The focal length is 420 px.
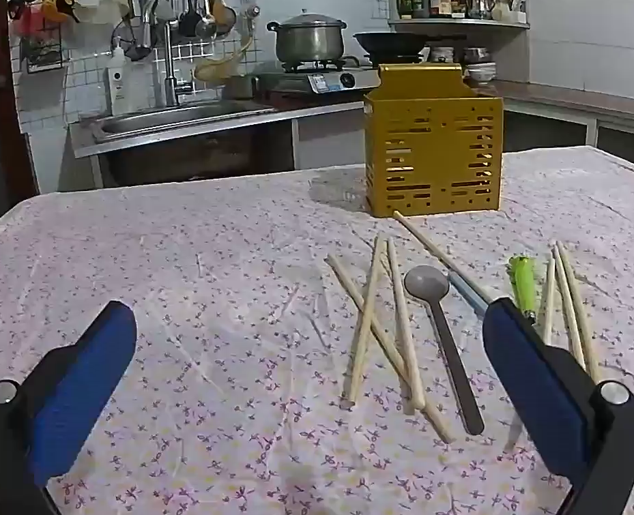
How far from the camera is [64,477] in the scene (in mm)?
169

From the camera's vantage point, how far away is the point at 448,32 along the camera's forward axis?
6.489 ft

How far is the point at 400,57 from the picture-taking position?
1.55 meters

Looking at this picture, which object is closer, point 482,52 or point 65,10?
point 65,10

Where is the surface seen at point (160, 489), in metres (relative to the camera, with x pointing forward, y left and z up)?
(0.174, 0.073, -0.117)

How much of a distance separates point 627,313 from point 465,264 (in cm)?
15.3

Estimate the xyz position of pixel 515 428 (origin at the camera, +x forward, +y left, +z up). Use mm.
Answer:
(197, -106, -96)

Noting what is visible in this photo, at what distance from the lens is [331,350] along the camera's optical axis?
272mm

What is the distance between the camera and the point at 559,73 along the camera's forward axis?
1.72 m

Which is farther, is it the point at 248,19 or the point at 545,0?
the point at 545,0

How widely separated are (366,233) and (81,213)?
37.8 cm

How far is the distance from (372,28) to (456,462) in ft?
6.86

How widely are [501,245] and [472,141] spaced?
12.5 cm

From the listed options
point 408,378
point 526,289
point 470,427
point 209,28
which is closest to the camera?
point 470,427

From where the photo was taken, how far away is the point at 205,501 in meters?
0.17

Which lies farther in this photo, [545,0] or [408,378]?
[545,0]

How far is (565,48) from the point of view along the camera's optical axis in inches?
64.20

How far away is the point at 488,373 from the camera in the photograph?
239mm

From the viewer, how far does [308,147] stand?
126.6 cm

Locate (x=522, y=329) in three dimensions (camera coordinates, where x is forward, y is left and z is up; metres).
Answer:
(0.091, -0.048, -0.019)

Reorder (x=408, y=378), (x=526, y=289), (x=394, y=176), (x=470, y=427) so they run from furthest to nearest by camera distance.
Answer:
(x=394, y=176) → (x=526, y=289) → (x=408, y=378) → (x=470, y=427)

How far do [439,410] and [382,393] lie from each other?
36 mm

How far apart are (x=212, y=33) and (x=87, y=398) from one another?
1.55m
